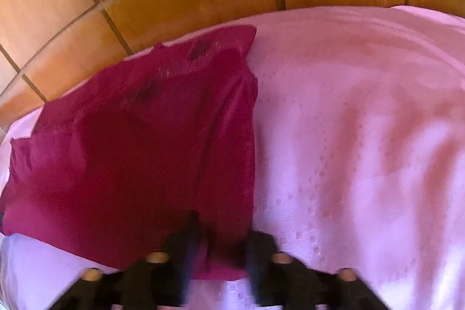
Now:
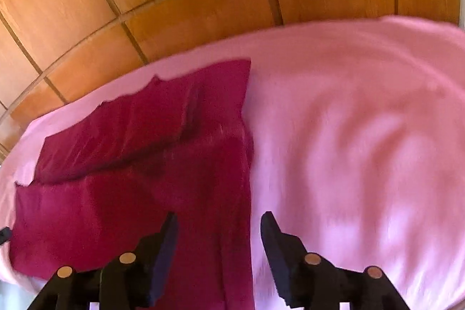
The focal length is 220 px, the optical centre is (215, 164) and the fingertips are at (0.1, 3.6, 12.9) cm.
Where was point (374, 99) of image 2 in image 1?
[403, 89]
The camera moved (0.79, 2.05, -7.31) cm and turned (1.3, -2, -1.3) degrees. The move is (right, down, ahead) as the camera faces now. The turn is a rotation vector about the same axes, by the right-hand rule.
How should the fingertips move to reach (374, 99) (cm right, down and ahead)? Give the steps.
Match in image 1: (403, 89)
Lens distortion: too large to triangulate
Depth by eye ≈ 20.9 cm
Right of the camera ≈ 19.5 cm
Down from the camera ≈ -8.1 cm
Offset = (right, down, depth) − fingertips = (19.5, -8.1, 20.9) − (0.1, 3.6, 12.9) = (19.4, -11.7, 8.0) cm
Between the fingers? no
